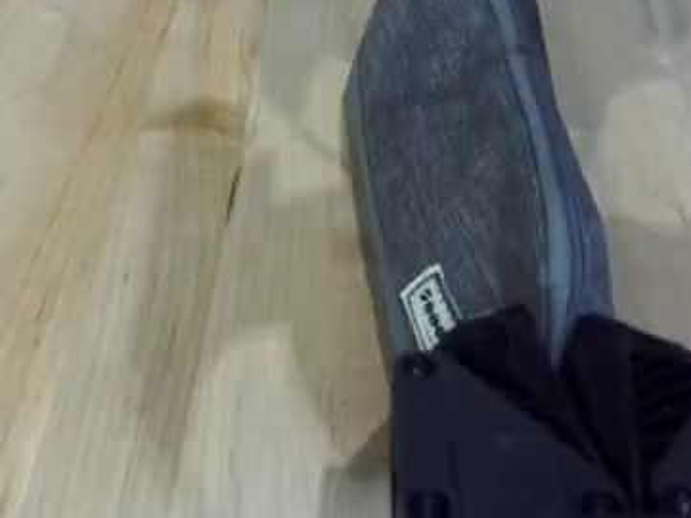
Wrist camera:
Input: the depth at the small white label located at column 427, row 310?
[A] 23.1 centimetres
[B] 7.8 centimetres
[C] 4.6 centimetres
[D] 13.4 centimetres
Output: [A] 23.1 centimetres
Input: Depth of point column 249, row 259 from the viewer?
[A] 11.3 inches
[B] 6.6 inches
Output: [A] 11.3 inches
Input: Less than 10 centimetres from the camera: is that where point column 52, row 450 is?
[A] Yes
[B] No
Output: [B] No
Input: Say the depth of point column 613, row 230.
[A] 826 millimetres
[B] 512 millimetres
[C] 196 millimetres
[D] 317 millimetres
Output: [D] 317 millimetres
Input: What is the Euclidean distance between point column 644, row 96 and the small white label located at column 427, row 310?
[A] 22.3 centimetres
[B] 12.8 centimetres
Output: [A] 22.3 centimetres
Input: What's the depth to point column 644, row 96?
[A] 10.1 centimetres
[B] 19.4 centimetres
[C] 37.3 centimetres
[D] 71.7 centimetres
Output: [C] 37.3 centimetres
